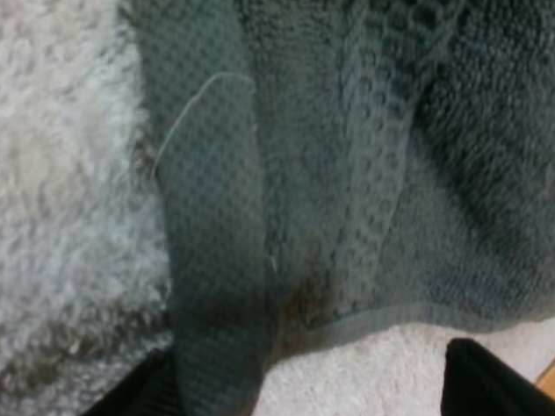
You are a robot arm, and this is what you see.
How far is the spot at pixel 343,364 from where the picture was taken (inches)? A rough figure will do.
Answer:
6 inches
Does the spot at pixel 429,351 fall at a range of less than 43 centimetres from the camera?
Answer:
Yes
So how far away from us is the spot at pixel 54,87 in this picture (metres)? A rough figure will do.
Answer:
0.08 metres
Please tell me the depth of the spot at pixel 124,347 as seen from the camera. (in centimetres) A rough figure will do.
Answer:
10 centimetres
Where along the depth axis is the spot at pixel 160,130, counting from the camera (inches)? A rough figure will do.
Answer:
4 inches
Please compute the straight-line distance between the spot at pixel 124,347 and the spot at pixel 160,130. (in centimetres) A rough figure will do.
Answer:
4 centimetres
